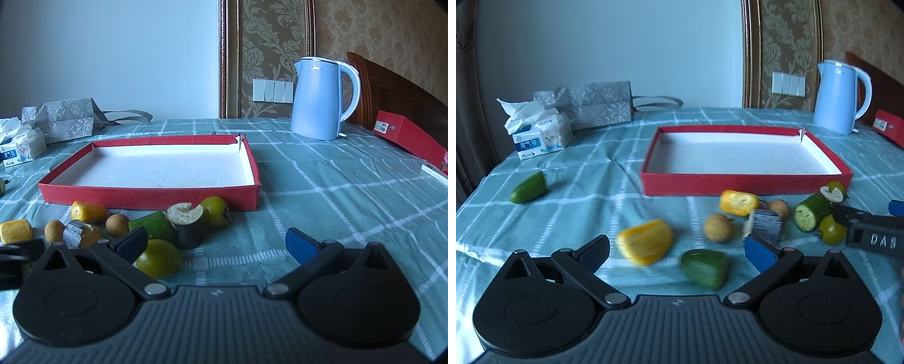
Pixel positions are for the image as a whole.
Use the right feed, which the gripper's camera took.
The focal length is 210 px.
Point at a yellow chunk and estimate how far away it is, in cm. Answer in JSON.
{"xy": [645, 241], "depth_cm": 17.8}
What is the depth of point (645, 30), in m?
0.63
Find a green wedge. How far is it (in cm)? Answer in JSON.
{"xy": [529, 188], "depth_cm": 25.8}
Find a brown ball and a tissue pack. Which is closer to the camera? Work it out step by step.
Brown ball: pixel (718, 227), depth ≈ 18.9 cm
Tissue pack: pixel (540, 135), depth ≈ 38.8 cm
Compare the depths: 18.9 < 38.8
Closer: brown ball
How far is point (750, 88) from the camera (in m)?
0.72
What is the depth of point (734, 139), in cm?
40.7
